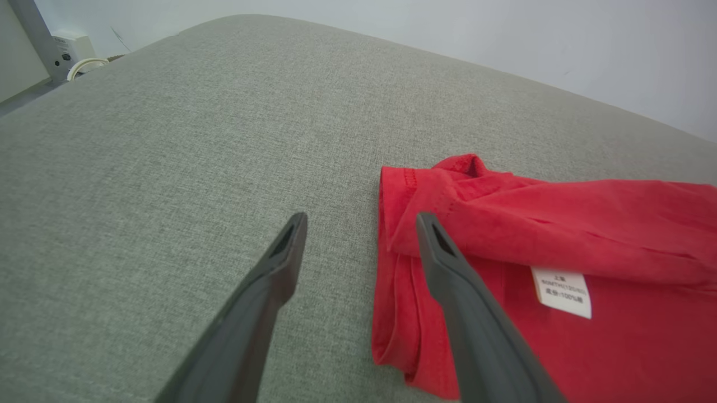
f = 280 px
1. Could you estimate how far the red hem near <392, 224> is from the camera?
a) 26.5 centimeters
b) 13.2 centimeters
b
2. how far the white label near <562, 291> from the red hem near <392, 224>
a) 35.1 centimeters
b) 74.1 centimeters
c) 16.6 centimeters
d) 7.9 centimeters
d
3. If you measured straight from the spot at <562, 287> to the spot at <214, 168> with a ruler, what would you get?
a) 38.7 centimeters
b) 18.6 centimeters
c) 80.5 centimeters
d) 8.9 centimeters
b
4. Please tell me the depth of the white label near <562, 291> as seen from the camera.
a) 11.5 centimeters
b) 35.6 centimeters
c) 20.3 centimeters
a
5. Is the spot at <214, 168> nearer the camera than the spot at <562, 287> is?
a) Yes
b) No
b
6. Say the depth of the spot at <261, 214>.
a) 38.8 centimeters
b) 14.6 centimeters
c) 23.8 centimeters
b
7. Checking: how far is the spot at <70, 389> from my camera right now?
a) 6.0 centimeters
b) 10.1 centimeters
b
